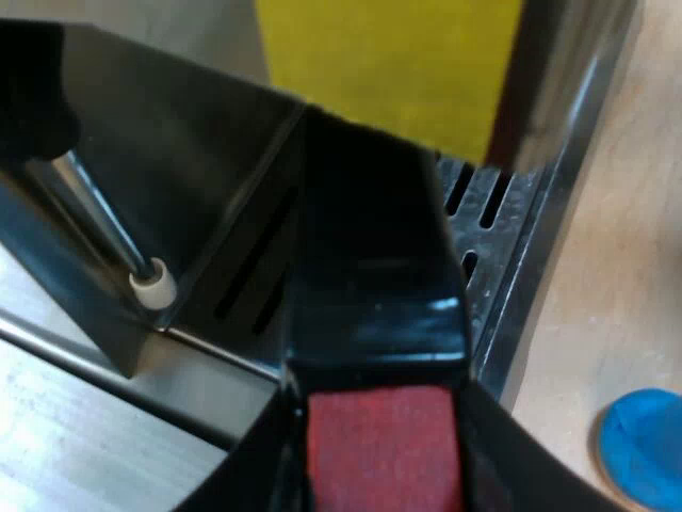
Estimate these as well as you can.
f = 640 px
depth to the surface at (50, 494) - 0.216 m
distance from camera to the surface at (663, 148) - 0.356 m
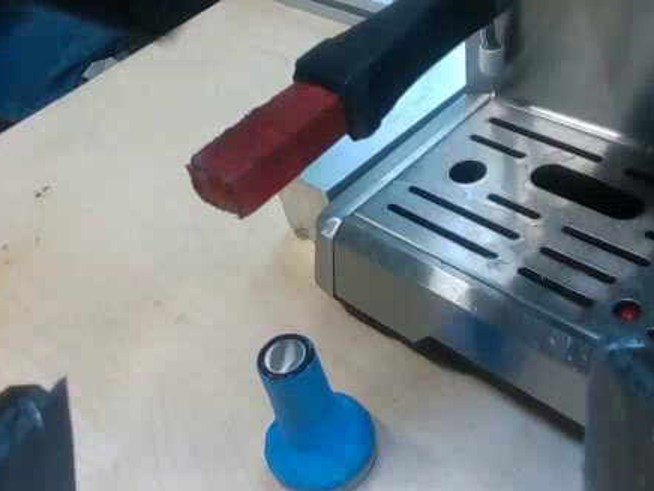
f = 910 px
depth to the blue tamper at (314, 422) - 0.388 m
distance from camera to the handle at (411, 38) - 0.284 m
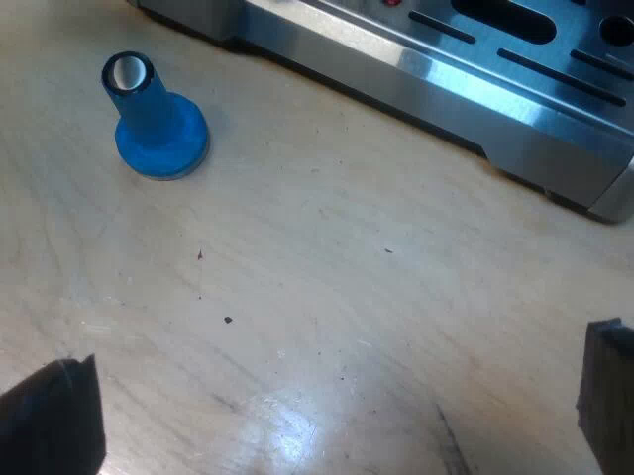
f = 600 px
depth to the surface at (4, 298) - 0.323 m
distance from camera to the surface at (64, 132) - 0.353 m
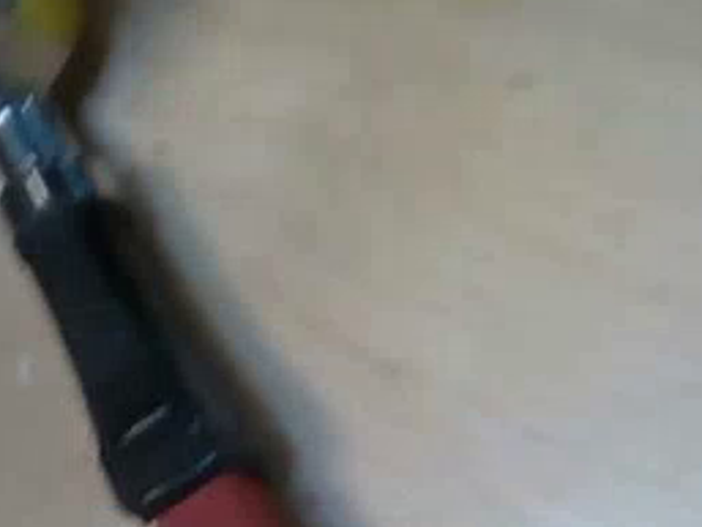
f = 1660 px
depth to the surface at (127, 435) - 0.336 m
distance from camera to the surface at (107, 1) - 0.394 m
